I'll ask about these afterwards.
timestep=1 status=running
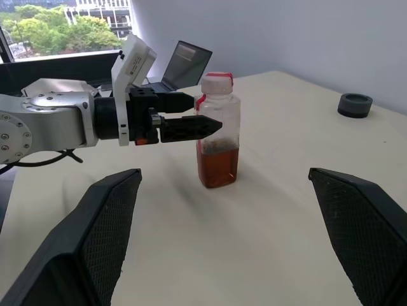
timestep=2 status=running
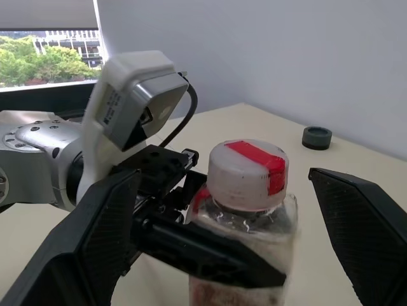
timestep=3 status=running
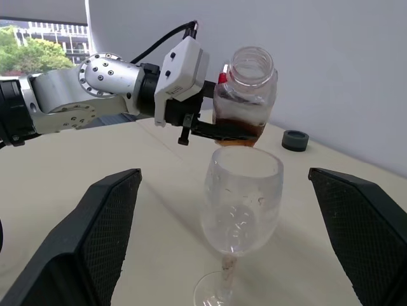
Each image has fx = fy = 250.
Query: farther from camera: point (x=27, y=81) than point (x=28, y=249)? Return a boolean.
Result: false
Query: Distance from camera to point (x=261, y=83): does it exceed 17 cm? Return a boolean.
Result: true
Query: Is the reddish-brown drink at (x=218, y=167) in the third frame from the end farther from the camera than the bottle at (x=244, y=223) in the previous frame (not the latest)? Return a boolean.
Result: true
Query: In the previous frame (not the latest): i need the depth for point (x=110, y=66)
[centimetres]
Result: 10.5 cm
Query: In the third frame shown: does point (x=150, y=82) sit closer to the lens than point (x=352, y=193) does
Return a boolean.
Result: false
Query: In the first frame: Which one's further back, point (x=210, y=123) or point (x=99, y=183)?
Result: point (x=210, y=123)
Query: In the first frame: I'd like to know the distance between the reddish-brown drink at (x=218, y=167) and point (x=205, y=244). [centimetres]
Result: 10.1 cm
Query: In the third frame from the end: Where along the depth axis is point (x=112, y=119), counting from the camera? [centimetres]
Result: 26.2 cm
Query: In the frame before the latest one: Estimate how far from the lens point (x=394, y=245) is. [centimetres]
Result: 6.1 cm
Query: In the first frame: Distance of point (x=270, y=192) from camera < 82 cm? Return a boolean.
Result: true
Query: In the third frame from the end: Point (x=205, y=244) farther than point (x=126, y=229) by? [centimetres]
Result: 19.3 cm
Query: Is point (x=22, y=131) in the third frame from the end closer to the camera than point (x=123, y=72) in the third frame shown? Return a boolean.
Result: true
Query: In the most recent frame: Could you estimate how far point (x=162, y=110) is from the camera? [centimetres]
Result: 25.8 cm
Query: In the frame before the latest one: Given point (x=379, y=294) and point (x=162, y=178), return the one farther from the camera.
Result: point (x=162, y=178)
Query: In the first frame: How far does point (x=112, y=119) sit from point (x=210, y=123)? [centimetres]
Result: 10.5 cm
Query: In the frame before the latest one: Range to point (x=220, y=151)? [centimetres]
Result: 11.6 cm
